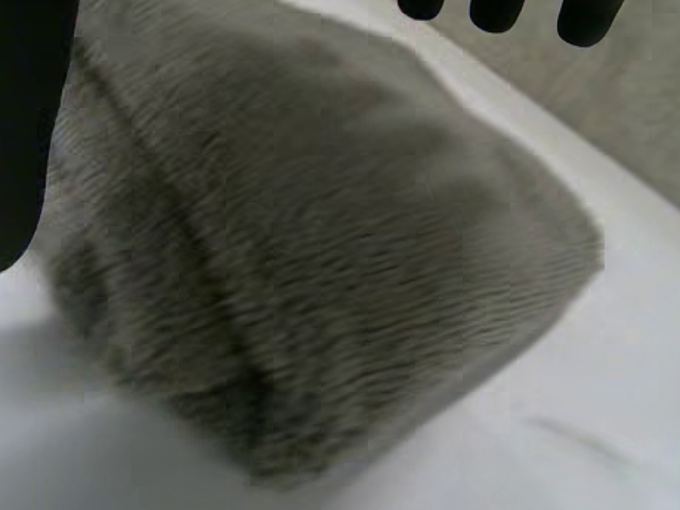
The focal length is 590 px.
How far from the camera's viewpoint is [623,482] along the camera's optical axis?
8.28 inches

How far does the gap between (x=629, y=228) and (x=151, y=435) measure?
42.5cm

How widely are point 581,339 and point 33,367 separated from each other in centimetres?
23.4

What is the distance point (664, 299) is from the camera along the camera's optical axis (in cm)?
37.3

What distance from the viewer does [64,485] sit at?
0.115m

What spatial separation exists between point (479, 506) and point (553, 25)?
0.632 meters

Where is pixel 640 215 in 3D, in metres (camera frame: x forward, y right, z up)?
(0.515, 0.262, 0.035)

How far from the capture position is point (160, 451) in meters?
0.131

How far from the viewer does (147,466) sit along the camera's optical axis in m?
0.127

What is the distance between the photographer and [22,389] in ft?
0.410

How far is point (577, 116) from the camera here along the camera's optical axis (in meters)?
0.669

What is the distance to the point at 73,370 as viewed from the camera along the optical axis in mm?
134

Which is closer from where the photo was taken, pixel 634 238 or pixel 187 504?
pixel 187 504

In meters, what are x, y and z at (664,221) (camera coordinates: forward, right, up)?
(0.549, 0.301, 0.032)

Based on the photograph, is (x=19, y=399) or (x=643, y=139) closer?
(x=19, y=399)

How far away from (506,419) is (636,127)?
0.541 m

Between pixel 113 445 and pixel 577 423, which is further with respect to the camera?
pixel 577 423
